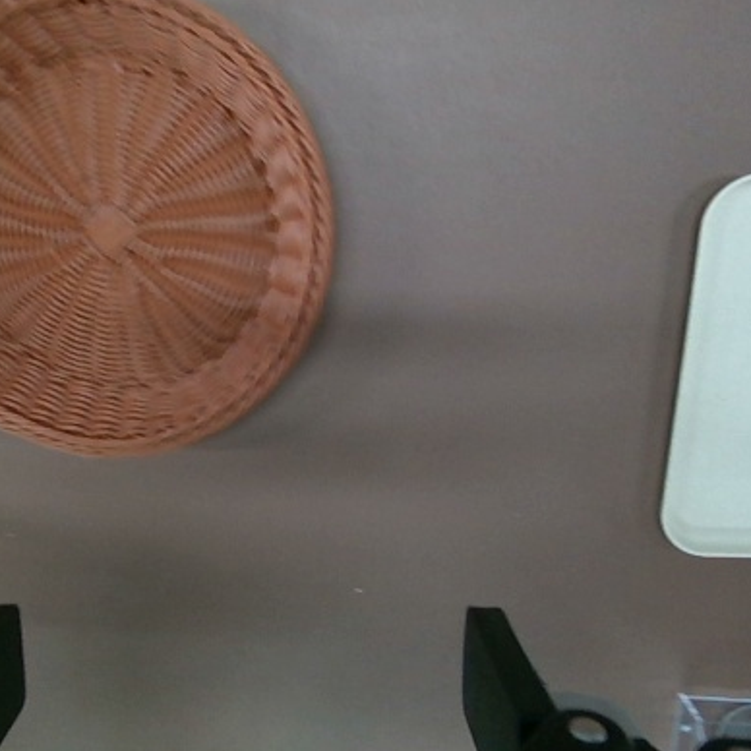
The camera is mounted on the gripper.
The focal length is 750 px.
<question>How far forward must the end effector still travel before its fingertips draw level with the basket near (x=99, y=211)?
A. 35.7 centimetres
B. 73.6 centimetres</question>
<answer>A.</answer>
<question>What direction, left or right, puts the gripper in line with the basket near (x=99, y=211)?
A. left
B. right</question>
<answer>A.</answer>
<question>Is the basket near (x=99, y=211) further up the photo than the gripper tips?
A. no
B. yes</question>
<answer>B.</answer>
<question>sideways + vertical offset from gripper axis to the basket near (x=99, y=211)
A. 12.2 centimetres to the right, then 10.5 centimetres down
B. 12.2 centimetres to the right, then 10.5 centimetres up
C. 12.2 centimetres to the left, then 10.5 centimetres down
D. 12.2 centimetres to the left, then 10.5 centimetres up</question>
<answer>D.</answer>
